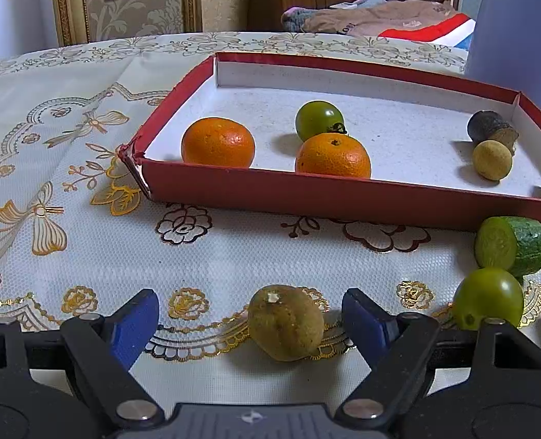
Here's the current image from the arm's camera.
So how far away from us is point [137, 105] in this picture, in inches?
12.8 inches
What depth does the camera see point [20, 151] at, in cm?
26.4 centimeters
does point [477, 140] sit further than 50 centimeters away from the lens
no
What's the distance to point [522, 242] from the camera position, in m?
0.166 meters
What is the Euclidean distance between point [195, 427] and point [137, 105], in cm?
32.2 centimeters
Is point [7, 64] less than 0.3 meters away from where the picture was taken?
no
